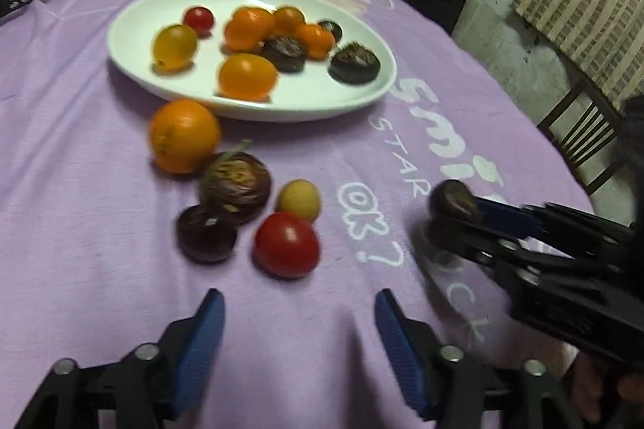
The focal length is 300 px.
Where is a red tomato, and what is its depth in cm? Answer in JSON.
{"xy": [286, 242], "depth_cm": 13.6}
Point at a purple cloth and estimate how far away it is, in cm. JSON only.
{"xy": [40, 242], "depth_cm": 11.6}
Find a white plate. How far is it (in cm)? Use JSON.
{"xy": [308, 95], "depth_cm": 22.3}
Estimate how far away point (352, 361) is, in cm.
13.1
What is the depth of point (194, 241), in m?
0.128
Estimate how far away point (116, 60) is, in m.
0.155
